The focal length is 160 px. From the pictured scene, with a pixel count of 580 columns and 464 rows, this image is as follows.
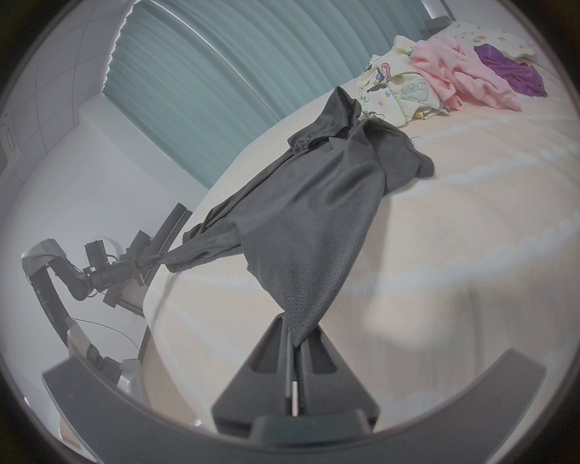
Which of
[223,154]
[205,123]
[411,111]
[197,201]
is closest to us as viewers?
[411,111]

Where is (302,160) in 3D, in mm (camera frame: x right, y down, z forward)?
(24, -134, 276)

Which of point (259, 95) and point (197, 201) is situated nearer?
point (259, 95)

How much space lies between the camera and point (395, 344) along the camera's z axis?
0.065 meters

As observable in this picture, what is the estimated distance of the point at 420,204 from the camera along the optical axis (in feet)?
0.327

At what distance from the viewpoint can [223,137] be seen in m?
1.600

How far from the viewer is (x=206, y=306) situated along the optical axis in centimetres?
19.4

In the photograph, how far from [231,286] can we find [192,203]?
2.444m

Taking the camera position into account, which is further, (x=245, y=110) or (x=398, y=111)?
(x=245, y=110)

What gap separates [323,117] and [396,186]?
22.5 centimetres

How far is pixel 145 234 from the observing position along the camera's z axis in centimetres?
151.3

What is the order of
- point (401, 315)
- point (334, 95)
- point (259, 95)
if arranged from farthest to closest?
point (259, 95)
point (334, 95)
point (401, 315)

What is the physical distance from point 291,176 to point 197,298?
0.845ft

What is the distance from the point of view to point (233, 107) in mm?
1277

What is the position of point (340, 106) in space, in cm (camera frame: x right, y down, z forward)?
(8.3, -20.6, 20.6)

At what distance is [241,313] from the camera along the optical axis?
0.149 meters

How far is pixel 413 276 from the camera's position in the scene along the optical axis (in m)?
0.080

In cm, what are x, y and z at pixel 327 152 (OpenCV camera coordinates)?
(6.3, -13.1, 23.4)

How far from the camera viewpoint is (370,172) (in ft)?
0.403

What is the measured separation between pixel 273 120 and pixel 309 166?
151.4 cm

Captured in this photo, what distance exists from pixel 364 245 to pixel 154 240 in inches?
91.74

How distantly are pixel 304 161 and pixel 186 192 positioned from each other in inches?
95.70

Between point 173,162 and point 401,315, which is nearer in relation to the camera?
point 401,315
